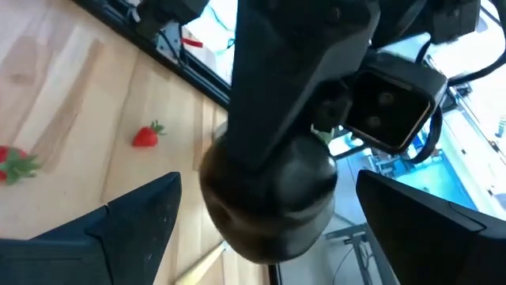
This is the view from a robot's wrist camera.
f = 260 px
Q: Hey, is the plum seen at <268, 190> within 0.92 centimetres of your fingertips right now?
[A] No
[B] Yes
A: [A] No
